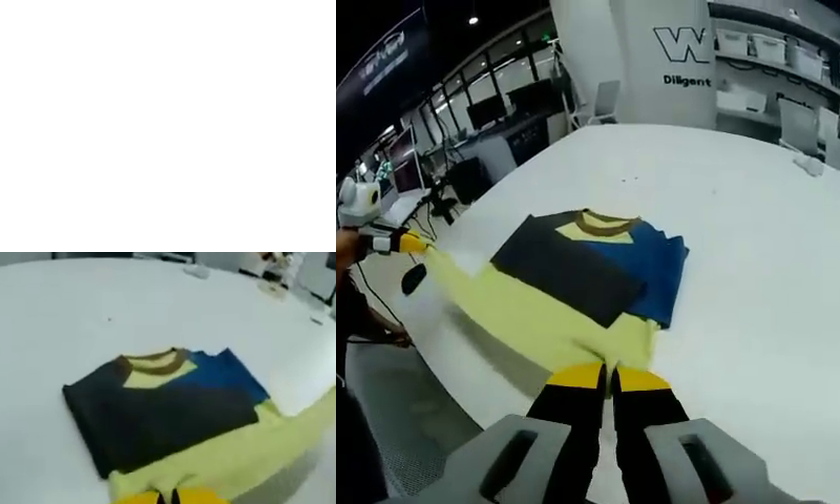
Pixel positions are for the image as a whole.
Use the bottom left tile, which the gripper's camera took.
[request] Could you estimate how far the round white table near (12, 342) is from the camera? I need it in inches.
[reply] Somewhere near 14.8 inches.
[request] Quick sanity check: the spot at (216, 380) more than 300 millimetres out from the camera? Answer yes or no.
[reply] Yes.
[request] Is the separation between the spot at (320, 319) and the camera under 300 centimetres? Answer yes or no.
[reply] Yes.
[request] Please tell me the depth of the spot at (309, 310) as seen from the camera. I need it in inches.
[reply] Estimated at 53.7 inches.
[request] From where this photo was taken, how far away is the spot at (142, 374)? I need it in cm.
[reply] 39.1 centimetres, roughly.
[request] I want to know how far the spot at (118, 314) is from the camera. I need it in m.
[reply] The camera is 0.547 metres from the spot at (118, 314).
